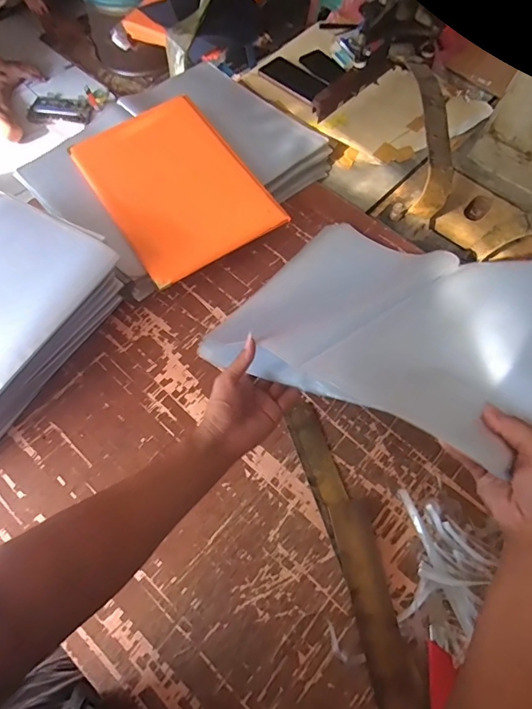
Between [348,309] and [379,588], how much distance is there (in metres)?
0.354

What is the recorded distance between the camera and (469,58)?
1.021m

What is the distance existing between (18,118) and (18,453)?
2.271 meters

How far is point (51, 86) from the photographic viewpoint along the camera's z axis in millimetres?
2357

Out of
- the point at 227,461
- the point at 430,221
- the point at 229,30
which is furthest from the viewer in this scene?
the point at 229,30

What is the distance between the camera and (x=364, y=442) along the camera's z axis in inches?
24.89

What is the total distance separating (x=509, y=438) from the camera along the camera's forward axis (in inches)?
15.10

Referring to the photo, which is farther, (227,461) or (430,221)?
(430,221)

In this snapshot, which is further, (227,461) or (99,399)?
(99,399)

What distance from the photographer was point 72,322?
2.025 ft

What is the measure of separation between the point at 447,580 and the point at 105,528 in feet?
1.344

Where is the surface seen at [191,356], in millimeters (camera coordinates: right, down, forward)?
(-116, 2, 685)

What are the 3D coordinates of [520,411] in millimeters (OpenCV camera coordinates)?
(237, 53, 410)

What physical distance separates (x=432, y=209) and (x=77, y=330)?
0.628 meters

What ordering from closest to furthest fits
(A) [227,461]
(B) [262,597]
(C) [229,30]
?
(A) [227,461]
(B) [262,597]
(C) [229,30]

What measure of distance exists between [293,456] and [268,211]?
0.394 meters

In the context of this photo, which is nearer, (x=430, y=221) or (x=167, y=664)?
(x=167, y=664)

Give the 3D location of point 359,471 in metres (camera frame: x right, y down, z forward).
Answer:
(0.130, 0.163, 0.614)

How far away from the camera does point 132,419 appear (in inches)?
25.13

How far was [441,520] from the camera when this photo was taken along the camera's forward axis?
1.863ft

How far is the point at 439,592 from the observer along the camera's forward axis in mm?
546

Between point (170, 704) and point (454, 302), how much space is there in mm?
589

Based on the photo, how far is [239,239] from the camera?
710 millimetres
